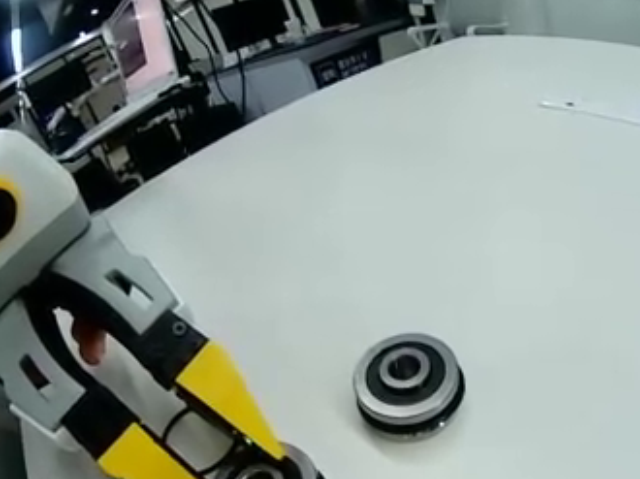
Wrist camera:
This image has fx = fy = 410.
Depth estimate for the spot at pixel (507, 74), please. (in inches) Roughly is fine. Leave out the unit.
21
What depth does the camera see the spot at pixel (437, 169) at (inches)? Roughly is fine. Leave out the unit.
13
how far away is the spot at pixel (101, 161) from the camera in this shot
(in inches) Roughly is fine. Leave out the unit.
127
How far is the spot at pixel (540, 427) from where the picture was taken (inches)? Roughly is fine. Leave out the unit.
5
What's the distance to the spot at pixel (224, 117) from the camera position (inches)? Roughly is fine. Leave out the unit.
101
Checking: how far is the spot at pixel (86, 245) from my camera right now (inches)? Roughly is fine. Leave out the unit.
5
